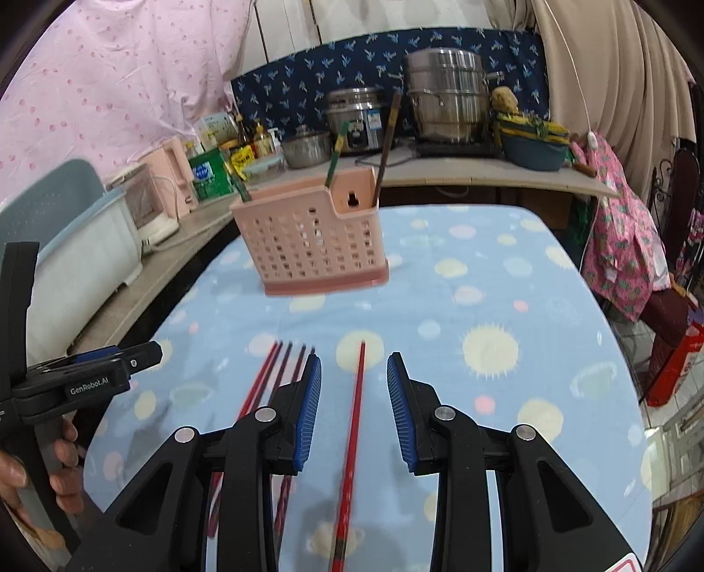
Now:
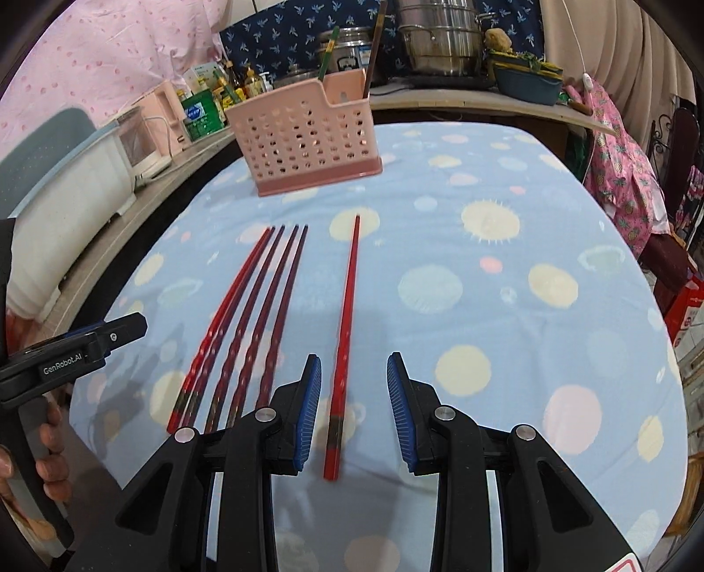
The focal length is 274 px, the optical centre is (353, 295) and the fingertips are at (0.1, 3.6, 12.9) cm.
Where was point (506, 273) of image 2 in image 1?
[498, 412]
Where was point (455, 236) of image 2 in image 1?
[455, 371]
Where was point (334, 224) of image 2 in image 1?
[340, 350]
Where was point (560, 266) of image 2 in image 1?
[550, 399]
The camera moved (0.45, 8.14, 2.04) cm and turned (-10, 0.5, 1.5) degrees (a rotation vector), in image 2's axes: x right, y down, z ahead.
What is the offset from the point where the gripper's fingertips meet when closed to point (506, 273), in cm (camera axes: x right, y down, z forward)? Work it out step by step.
Same point in image 1: (498, 412)
Lens distortion: too large to triangulate
Depth by eye ≈ 19.4 cm
Right of the camera ≈ 12.2 cm
Down from the camera ≈ -1.8 cm
Offset = (right, down, depth) − fingertips = (12.2, -1.8, 19.4) − (0.1, 3.6, 12.9) = (12.1, -5.4, 6.5) cm
Between the fingers? no
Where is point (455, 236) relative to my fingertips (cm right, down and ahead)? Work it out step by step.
Same point in image 1: (455, 371)
Lens distortion: too large to triangulate
Depth by eye ≈ 23.3 cm
Right of the camera ≈ 9.2 cm
Down from the camera ≈ -5.4 cm
Offset = (right, down, depth) − fingertips = (9.2, -5.4, 23.3) − (0.1, 3.6, 12.9) = (9.1, -9.0, 10.4) cm
Between the fingers? no
